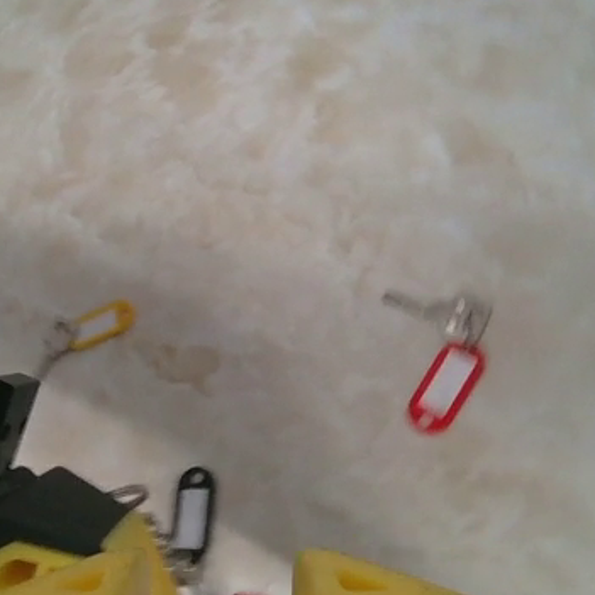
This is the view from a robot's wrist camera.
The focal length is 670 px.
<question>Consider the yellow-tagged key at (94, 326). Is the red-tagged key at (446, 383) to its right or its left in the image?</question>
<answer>Right.</answer>
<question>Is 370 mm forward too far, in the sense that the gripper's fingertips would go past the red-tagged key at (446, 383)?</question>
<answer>Yes.</answer>
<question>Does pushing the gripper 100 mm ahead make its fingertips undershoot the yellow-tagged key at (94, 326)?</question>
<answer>Yes.</answer>
